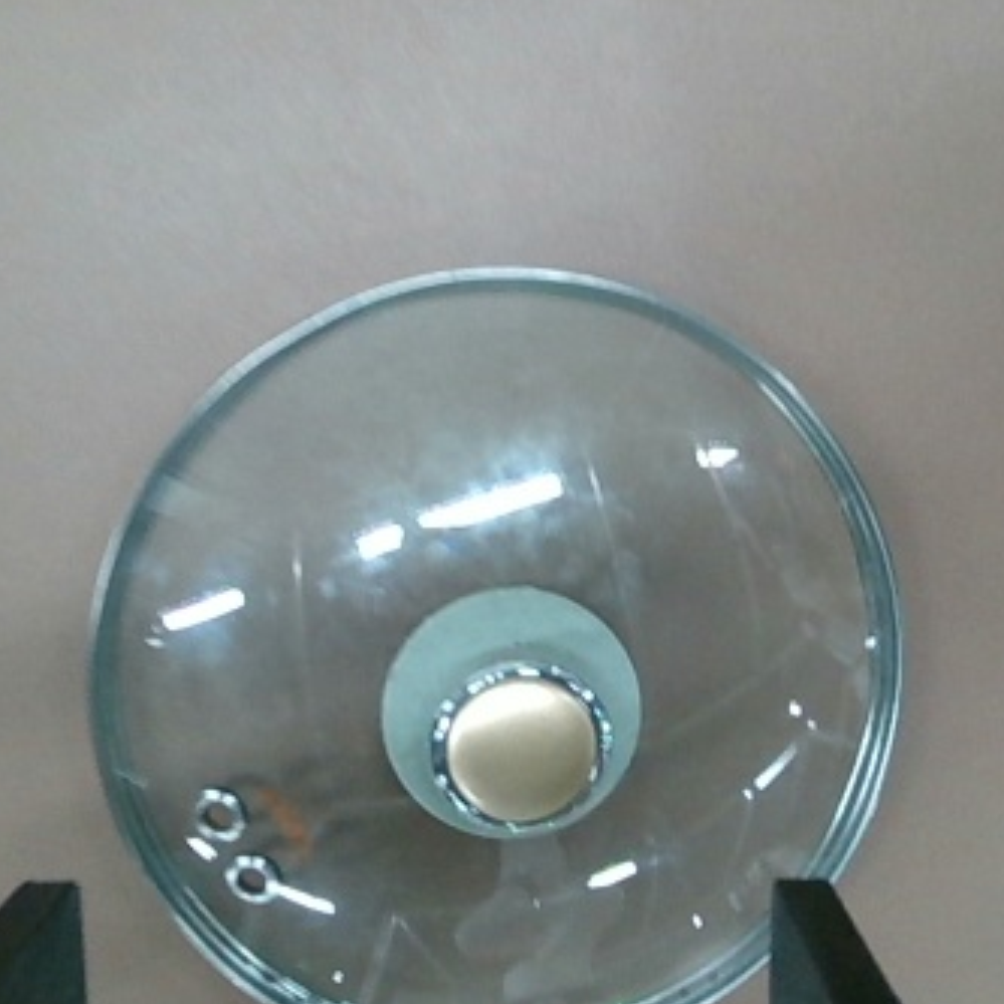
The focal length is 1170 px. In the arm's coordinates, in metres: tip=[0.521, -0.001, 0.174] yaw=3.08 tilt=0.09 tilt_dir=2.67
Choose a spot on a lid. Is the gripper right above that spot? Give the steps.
Lid: at (498, 610)
Going straight down, the gripper lands at: (423, 664)
Offset right in the picture: about 0.018 m
Offset up in the picture: about 0.011 m
Picture right, in the arm's axes = (cos(yaw), sin(yaw)) = (cos(3.08), sin(3.08)) = (-0.998, 0.062)
Picture up, in the arm's axes = (-sin(yaw), cos(yaw)) = (-0.062, -0.998)
Move = offset right * picture right + offset up * picture up = 0.018 * (-0.998, 0.062) + 0.011 * (-0.062, -0.998) = (-0.019, -0.010) m
Target = tip + move = (0.521, -0.001) + (-0.019, -0.010) = (0.502, -0.011) m
Distance to move = sqrt((-0.019)^2 + (-0.010)^2) = 0.021 m
Lined up (within 0.02 m)? 0.021 >= 0.02, so no
